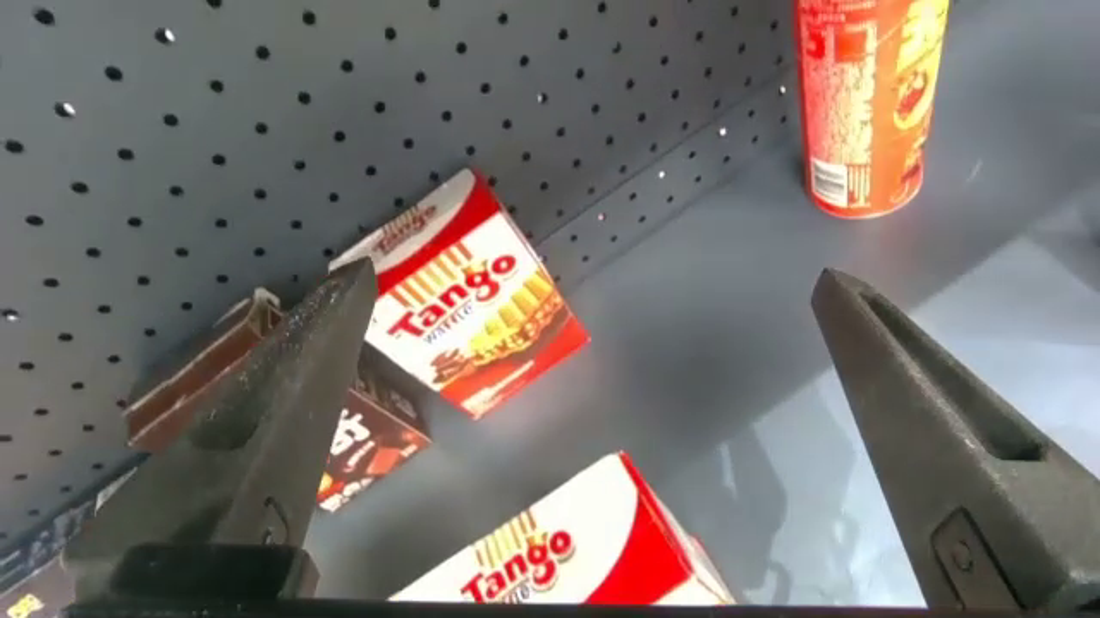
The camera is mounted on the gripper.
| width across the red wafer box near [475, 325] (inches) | 3.9 |
